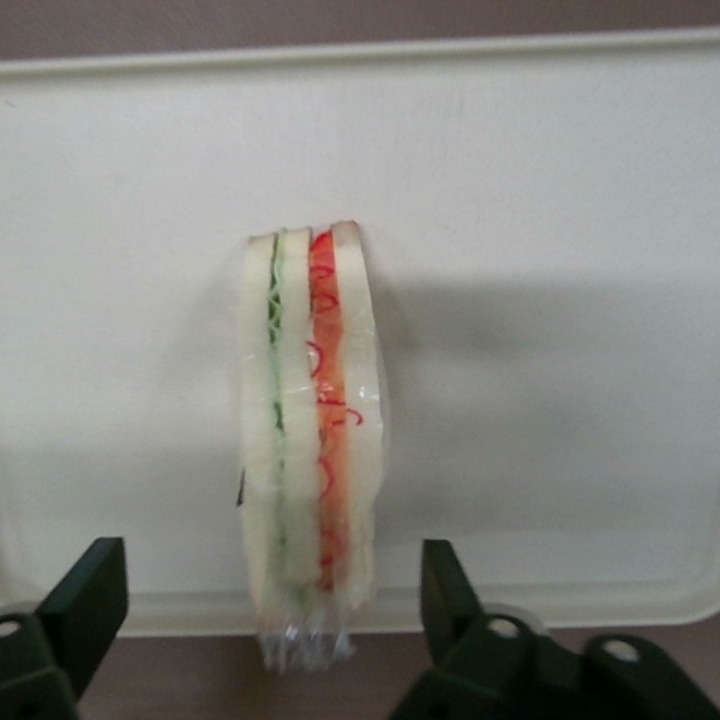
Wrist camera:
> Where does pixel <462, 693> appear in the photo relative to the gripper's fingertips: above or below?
In the photo, pixel <462, 693> is below the gripper's fingertips.
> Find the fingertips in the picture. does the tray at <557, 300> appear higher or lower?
In the picture, the tray at <557, 300> appears higher than the fingertips.
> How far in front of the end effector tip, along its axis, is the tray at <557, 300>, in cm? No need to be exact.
About 10 cm along the axis.
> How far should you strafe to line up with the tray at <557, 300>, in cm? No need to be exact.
That's 11 cm right.
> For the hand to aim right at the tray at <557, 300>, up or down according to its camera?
Up, in the camera frame.
